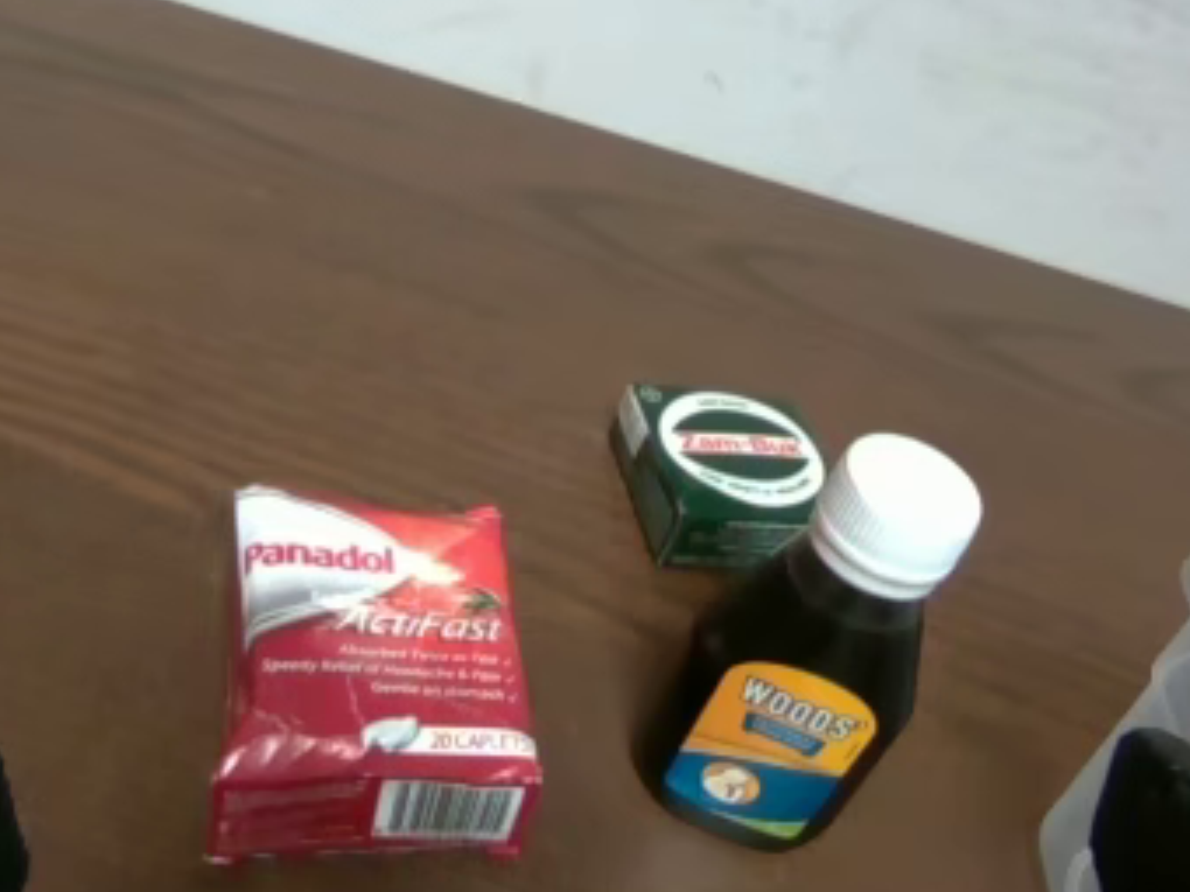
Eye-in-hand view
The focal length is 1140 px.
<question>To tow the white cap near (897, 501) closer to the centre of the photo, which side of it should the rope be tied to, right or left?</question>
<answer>left</answer>
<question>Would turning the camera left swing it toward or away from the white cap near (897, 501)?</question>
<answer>away from</answer>
